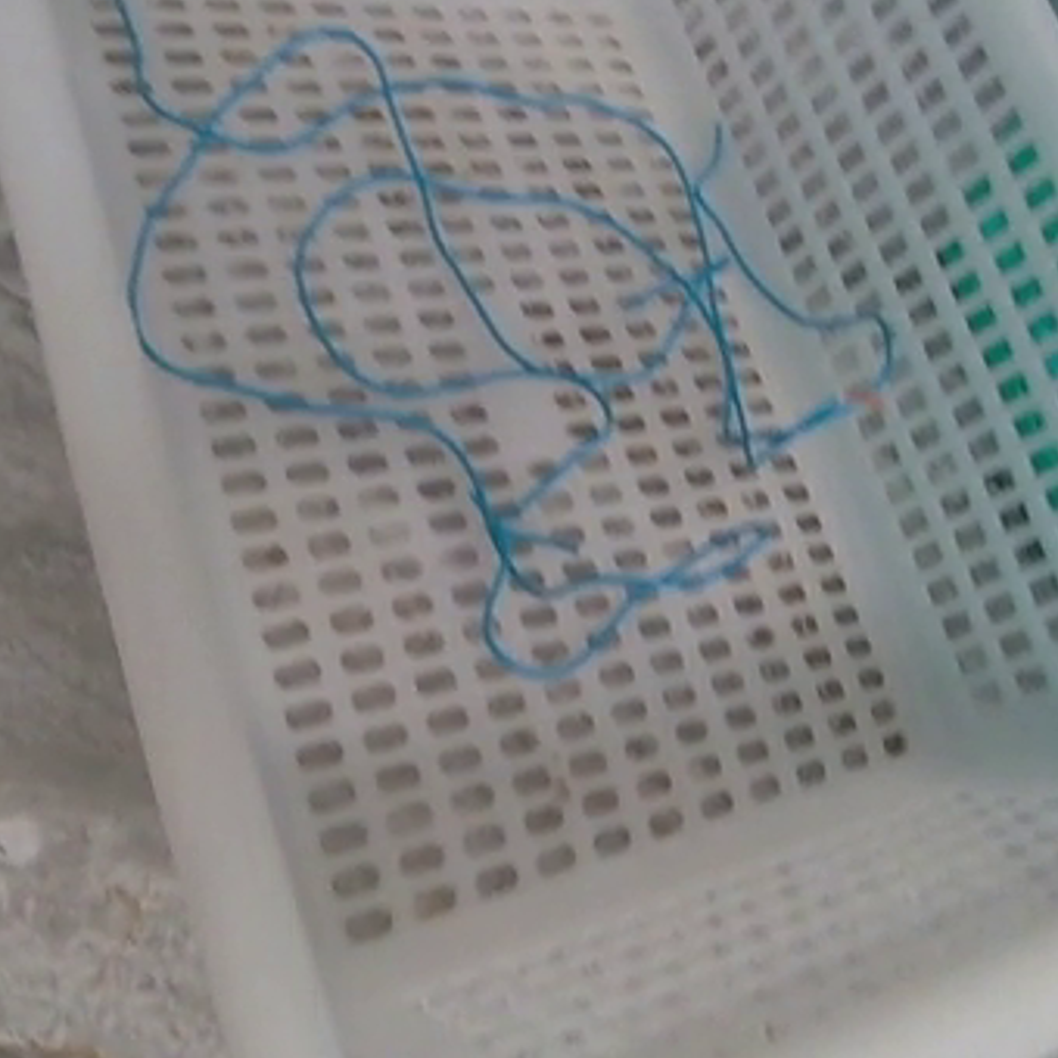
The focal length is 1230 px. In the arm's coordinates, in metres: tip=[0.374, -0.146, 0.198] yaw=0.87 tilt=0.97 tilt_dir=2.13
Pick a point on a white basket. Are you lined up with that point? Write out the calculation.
White basket: pixel (244, 823)
Going straight down, the gripper lands at: (286, 1055)
Gap right in the image ≈ -0.008 m
Gap up in the image ≈ 0.028 m
Image right, in the arm's axes = (cos(yaw), sin(yaw)) = (cos(0.87), sin(0.87)) = (0.645, 0.764)
Image up, in the arm's axes = (-sin(yaw), cos(yaw)) = (-0.764, 0.645)
Move = gap right * image right + gap up * image up = -0.008 * (0.645, 0.764) + 0.028 * (-0.764, 0.645) = (-0.027, 0.012) m
New position = tip + move = (0.374, -0.146) + (-0.027, 0.012) = (0.347, -0.134) m
Distance to move = sqrt((-0.027)^2 + 0.012^2) = 0.030 m
Lined up (within 0.02 m)? 0.030 >= 0.02, so no
